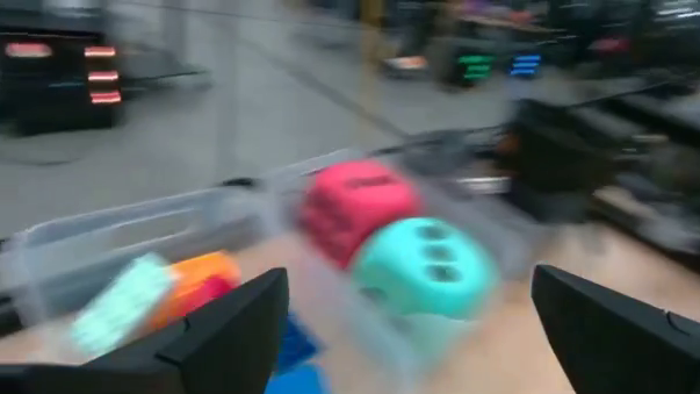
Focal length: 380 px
Picture the gripper moving 430 mm forward the way it points: would its fingertips end up short of the red die at (354, 208)?
A) Yes
B) No
Answer: B) No
quick one: gripper goes right, does it move toward the orange brick at (193, 285)?
A) Yes
B) No
Answer: B) No
Pretend the robot grabs the orange brick at (193, 285) and brings it to the teal die at (425, 267). Does the gripper carry it left or right in the frame?
A) left
B) right
Answer: B) right
If someone slid the orange brick at (193, 285) over to the red die at (354, 208), would it travel up or down in the frame?
A) up
B) down
Answer: A) up
The orange brick at (193, 285) stays where it is. Does the red die at (354, 208) need to be moved left or right to reach it?
A) left
B) right
Answer: A) left
do the fingertips overshoot the teal die at (425, 267) when the gripper goes 100 mm forward?
A) Yes
B) No
Answer: B) No
